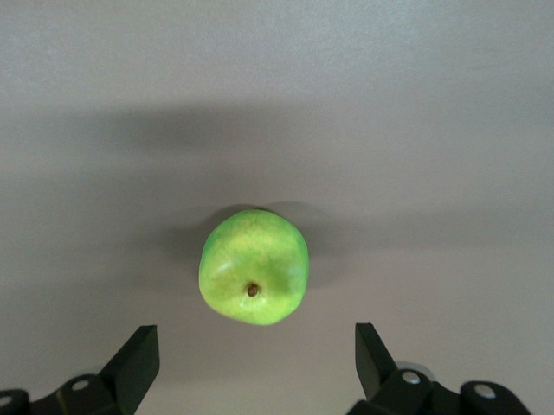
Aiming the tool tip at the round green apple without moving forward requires 4 mm left and 18 mm up.
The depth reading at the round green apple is 212 mm.
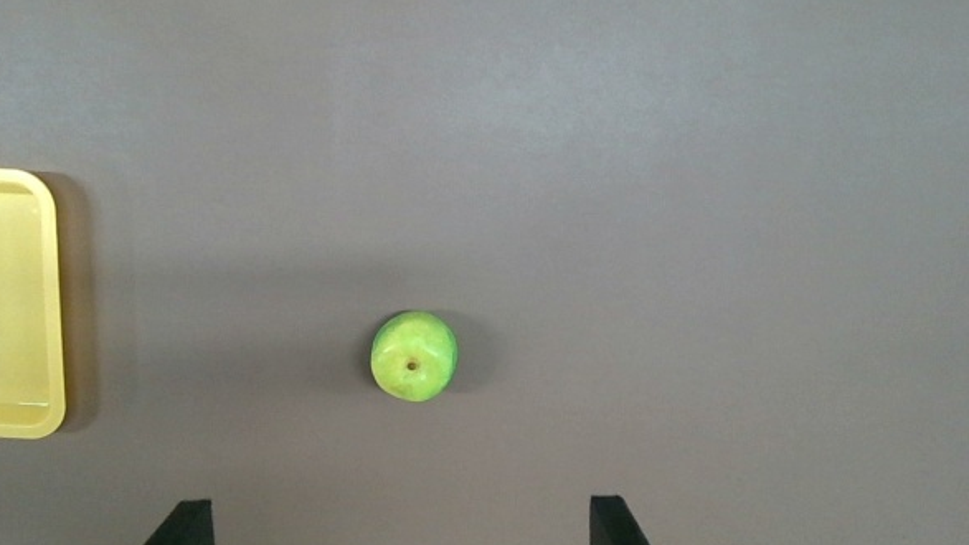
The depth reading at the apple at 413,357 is 566 mm.
